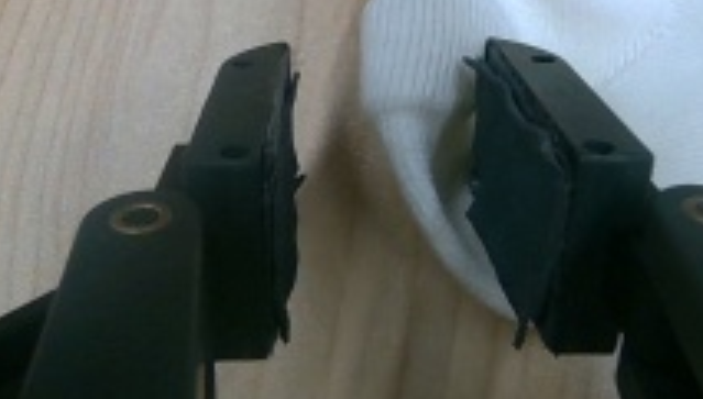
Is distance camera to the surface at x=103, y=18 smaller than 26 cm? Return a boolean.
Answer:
True
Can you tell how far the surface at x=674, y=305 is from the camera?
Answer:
6.6 cm.
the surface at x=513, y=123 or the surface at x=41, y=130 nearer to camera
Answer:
The surface at x=513, y=123.
